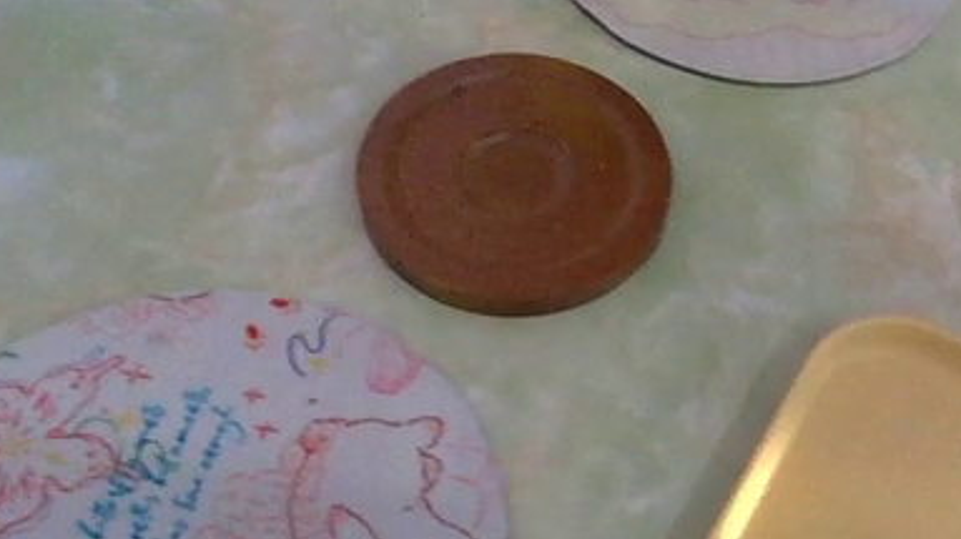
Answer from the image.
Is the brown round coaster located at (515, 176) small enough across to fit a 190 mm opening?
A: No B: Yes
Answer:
B
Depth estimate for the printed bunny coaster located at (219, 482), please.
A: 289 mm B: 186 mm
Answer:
A
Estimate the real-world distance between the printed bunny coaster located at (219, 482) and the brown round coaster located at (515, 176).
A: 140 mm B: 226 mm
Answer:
A
